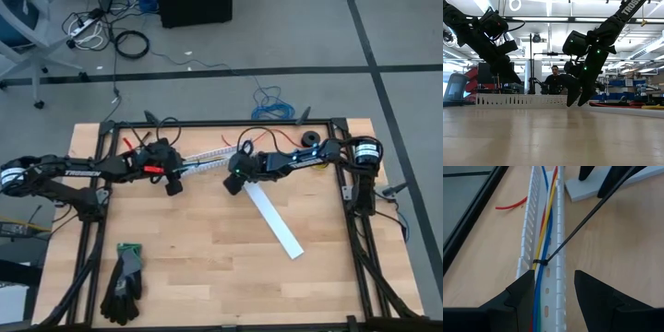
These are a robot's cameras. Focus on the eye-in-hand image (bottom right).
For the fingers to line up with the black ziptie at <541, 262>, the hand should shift 13 mm to the left.
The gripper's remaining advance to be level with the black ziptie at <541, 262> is 99 mm.
